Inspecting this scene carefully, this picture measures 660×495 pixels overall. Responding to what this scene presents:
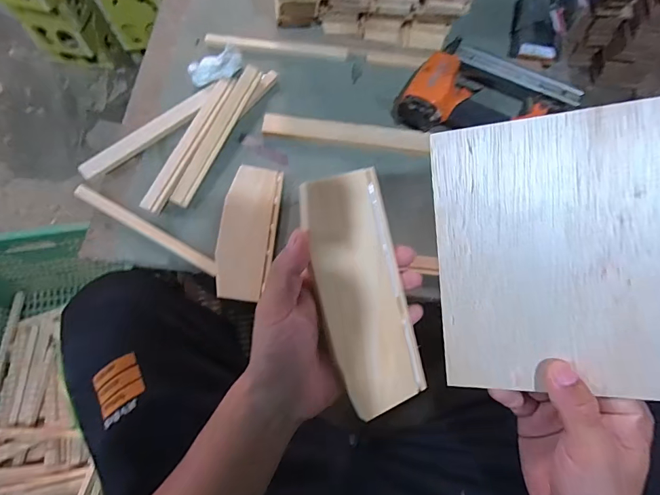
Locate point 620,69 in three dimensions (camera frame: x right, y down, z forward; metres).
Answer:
(0.848, -0.519, 1.198)

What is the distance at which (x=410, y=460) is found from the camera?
0.429 meters

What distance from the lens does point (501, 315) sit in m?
0.298

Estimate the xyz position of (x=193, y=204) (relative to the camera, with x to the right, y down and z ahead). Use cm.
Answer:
(-18.5, -5.8, 54.9)

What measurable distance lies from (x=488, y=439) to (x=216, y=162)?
0.473m

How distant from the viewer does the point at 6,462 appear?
2.658 feet

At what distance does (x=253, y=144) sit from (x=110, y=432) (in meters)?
0.391

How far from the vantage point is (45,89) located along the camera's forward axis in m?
1.173

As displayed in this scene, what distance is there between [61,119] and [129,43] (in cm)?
29.7

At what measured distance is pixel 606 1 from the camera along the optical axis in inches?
41.72

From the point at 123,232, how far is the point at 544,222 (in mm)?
495

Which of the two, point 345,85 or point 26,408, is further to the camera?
point 26,408

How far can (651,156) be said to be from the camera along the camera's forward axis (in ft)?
0.830

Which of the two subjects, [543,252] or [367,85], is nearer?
[543,252]

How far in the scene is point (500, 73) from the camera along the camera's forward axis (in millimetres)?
597

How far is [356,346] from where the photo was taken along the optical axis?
0.983 ft

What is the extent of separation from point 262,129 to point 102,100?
2.671 ft

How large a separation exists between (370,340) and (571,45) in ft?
4.314

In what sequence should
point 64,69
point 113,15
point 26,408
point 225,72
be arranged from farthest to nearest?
point 64,69 > point 113,15 > point 26,408 > point 225,72

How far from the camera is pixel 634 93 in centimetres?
123.1

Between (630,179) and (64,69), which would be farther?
(64,69)

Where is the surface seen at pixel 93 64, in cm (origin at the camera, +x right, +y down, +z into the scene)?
(-66.1, -51.4, 112.9)

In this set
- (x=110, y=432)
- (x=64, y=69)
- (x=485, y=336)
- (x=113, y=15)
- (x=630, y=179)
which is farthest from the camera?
(x=64, y=69)
